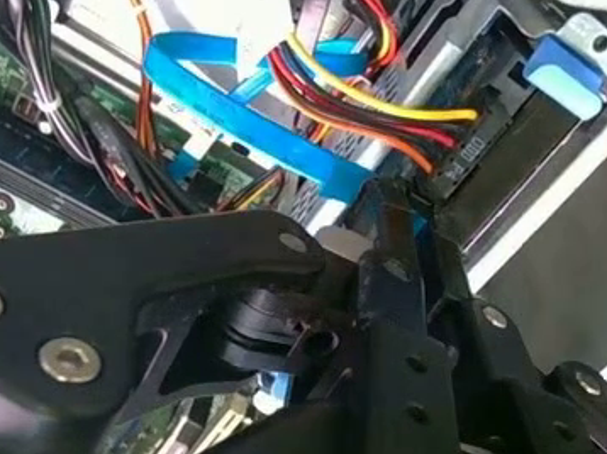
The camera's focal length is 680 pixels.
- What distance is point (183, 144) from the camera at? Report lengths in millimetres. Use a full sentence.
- From the viewpoint of this photo, point (183, 144) is 266 mm away.
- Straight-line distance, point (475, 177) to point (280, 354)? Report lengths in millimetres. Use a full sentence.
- Going straight from point (475, 177) to point (280, 354) covers 71 mm.
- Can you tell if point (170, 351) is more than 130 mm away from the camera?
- No.
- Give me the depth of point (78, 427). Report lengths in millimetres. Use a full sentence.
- The estimated depth of point (78, 427) from the camera is 67 mm.
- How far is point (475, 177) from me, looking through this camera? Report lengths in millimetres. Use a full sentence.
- From where the picture was taken, point (475, 177) is about 155 mm away.
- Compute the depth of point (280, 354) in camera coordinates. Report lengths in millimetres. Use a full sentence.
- The estimated depth of point (280, 354) from the camera is 108 mm.
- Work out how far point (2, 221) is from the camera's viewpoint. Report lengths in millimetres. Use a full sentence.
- The camera is separated from point (2, 221) by 337 mm.
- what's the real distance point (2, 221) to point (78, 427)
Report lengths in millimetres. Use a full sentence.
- Between point (2, 221) and point (78, 427), the distance is 298 mm.
